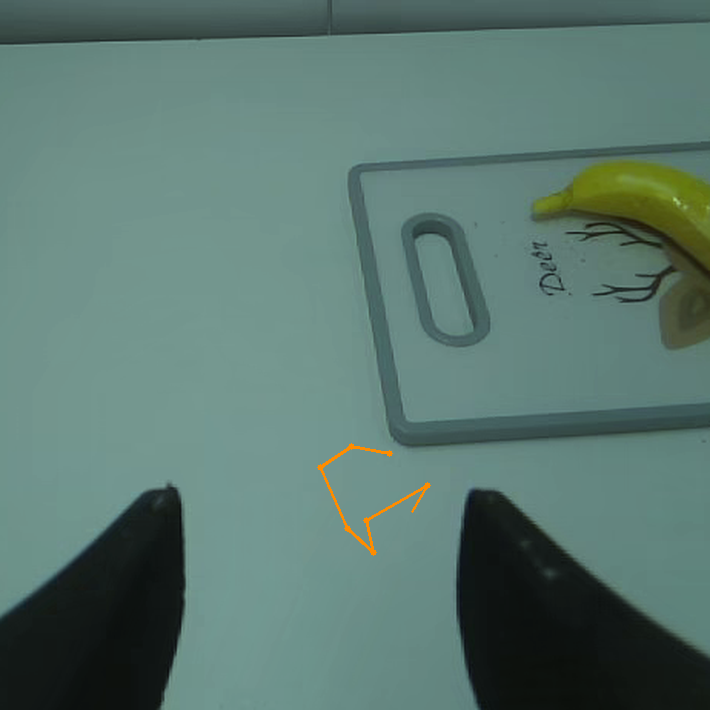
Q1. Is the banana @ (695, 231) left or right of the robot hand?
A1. right

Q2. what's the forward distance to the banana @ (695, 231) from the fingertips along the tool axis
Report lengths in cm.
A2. 34.4 cm

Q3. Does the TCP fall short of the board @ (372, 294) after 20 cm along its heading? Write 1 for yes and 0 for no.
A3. 1

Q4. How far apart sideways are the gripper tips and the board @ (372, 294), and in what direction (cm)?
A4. right: 3.6 cm

